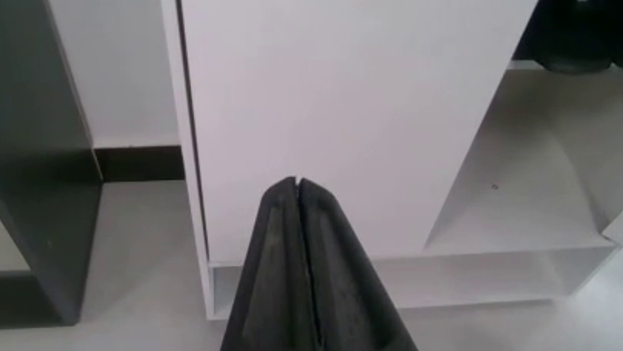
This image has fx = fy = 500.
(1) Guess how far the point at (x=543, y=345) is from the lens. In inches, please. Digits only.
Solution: 25.8
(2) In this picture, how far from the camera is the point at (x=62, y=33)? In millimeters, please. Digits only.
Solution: 601
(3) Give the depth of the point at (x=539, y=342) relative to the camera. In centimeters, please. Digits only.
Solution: 65.8
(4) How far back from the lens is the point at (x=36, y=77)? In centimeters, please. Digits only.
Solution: 52.5
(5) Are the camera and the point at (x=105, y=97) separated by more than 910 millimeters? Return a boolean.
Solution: false
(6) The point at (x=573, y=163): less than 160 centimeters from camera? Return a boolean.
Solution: true
